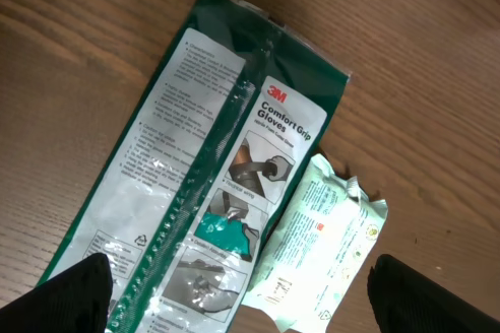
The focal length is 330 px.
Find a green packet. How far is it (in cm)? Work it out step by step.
Position in the image: (180, 212)
Edges: (120, 137), (275, 222)
Apparent span = √((275 - 120)² + (222 - 137)²) = 177 px
Real span ≈ 13.1 cm
Distance from the camera = focal length × real span / apparent span = 330 × 13.1 / 177 = 24.4 cm
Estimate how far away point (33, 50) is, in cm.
22.7
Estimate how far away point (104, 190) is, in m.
0.229
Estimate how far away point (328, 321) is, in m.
0.262
